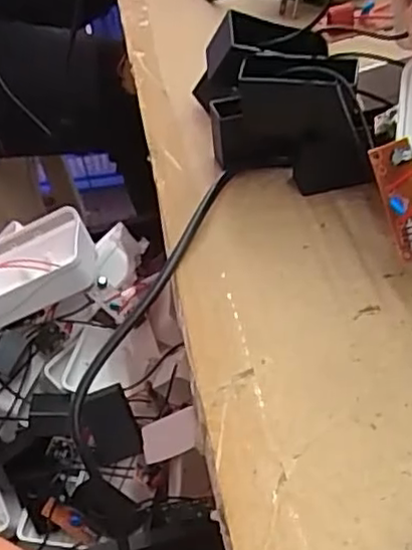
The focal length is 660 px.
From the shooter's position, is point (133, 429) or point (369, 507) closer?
point (369, 507)

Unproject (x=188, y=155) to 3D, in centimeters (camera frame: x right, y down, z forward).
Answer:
(-0.8, -6.0, 35.2)

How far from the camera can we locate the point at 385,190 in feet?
0.844

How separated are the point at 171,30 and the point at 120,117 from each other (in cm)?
33.5

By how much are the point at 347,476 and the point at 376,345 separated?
0.059m

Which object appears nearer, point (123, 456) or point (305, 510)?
point (305, 510)

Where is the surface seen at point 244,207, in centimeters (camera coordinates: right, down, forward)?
(1.9, -3.1, 31.8)

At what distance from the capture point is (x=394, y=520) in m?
0.194

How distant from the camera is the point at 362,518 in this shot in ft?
0.640

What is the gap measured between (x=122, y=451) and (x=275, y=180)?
0.228m

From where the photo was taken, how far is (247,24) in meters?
0.306

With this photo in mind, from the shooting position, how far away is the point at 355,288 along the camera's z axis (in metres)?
0.269

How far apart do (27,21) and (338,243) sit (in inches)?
27.82

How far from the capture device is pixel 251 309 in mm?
268

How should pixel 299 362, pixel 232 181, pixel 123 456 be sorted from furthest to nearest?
pixel 123 456 → pixel 232 181 → pixel 299 362

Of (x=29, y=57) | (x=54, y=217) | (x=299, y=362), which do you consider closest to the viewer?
(x=299, y=362)

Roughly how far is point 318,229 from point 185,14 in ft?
0.839

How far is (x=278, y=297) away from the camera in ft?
0.885

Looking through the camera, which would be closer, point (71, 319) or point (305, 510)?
point (305, 510)

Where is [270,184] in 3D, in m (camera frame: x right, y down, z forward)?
(0.032, -0.043, 0.331)

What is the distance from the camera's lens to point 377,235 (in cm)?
29.4

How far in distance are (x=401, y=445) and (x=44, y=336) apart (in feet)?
1.134

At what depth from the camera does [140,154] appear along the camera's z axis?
0.818 m
